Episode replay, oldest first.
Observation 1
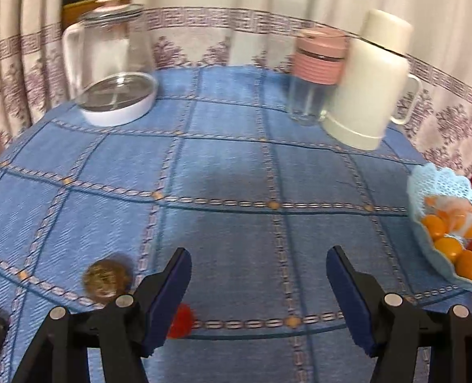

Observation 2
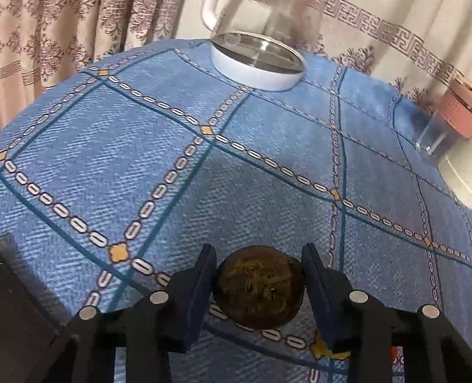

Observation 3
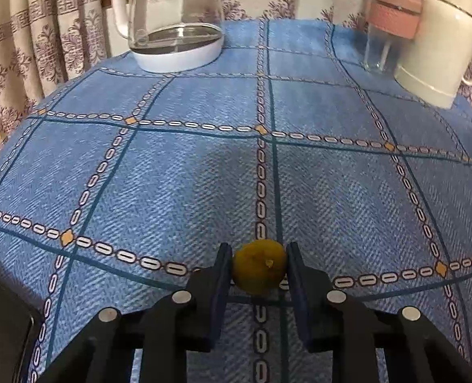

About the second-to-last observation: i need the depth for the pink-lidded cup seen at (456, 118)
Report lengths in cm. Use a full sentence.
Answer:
The camera sees the pink-lidded cup seen at (456, 118) at a depth of 26.3 cm.
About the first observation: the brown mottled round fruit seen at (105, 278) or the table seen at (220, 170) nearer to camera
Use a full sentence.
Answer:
Of the two, the brown mottled round fruit seen at (105, 278) and the table seen at (220, 170), the one nearest the camera is the brown mottled round fruit.
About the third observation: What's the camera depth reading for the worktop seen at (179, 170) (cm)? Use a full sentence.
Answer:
Along the camera's viewing axis, the worktop seen at (179, 170) is 17.9 cm out.
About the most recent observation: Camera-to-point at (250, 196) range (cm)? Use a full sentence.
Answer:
Relative to the camera, the point at (250, 196) sits at a depth of 16.5 cm.
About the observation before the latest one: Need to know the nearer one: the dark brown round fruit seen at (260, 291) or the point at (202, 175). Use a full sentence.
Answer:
Between the dark brown round fruit seen at (260, 291) and the point at (202, 175), the one closer to the camera is the dark brown round fruit seen at (260, 291).
